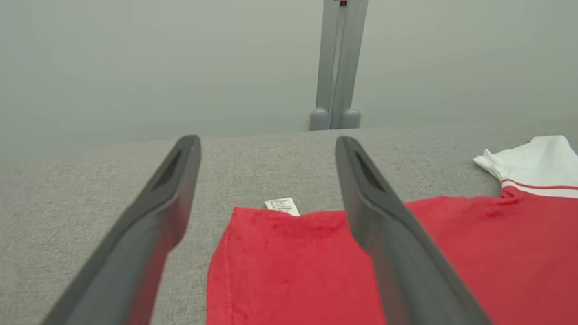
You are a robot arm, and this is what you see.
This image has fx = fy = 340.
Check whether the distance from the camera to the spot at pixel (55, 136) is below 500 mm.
No.
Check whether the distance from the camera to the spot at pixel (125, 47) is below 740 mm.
Yes.
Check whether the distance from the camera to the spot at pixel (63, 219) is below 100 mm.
No.
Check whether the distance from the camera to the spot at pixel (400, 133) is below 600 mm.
Yes.
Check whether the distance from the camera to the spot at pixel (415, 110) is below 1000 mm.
Yes.
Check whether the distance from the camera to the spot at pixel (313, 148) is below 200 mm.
No.
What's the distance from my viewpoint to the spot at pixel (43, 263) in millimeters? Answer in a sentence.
Its depth is about 248 mm.
